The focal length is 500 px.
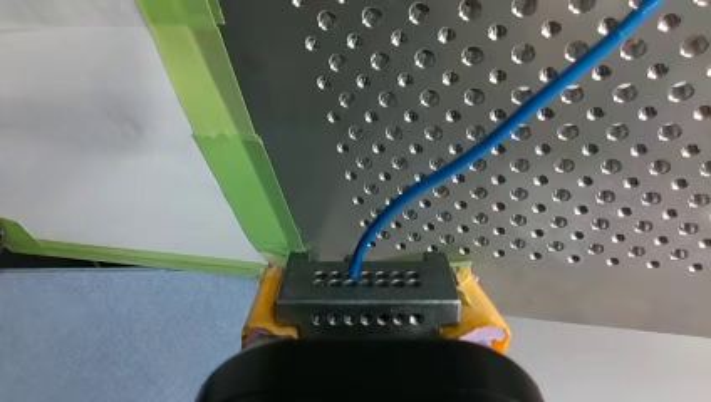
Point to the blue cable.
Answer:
(534, 104)

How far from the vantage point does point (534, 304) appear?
0.339m

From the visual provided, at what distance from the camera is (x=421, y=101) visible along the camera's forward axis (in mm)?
241

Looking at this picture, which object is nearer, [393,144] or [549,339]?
[393,144]

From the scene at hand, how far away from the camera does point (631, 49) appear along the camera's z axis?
0.654ft

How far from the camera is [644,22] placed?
0.189 m

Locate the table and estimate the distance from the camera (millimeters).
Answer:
(589, 277), 305 millimeters

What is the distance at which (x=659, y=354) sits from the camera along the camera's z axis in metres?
0.358

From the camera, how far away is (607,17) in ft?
0.626

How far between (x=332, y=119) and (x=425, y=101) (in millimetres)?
51

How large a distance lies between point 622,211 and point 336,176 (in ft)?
0.509

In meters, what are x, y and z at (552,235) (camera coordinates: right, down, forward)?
(0.110, 0.011, 0.286)

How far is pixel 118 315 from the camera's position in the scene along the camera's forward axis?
492 millimetres

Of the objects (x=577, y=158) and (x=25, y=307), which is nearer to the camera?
(x=577, y=158)

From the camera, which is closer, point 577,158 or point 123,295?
point 577,158

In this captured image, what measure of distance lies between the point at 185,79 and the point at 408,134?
12.2 centimetres

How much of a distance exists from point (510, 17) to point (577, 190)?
100 mm

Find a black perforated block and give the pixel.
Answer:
(369, 278)

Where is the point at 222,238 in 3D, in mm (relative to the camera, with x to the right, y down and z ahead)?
(-103, 18, 385)

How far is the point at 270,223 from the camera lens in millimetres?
348
